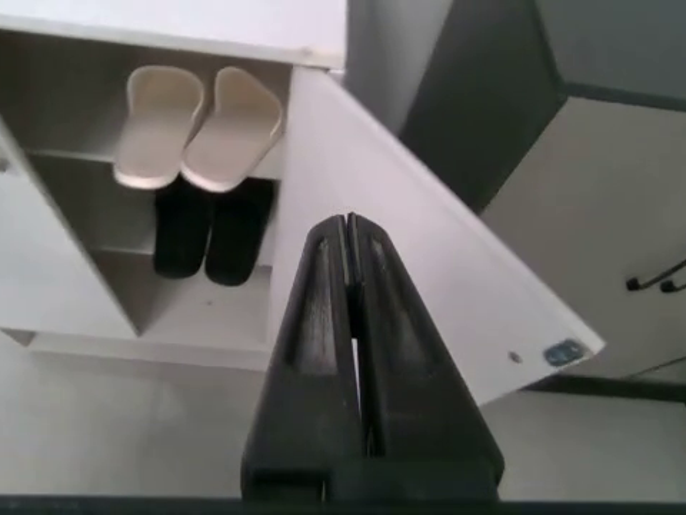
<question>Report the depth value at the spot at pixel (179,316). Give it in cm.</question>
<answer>93.6 cm.</answer>
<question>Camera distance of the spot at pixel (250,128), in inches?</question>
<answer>22.4 in.</answer>
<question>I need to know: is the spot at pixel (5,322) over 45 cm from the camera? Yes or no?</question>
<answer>Yes.</answer>
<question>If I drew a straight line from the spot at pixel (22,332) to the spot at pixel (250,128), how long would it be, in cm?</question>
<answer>79.2 cm.</answer>
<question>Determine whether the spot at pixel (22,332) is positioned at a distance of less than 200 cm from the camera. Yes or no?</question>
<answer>Yes.</answer>
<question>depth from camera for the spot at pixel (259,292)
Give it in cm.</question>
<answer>98.8 cm.</answer>
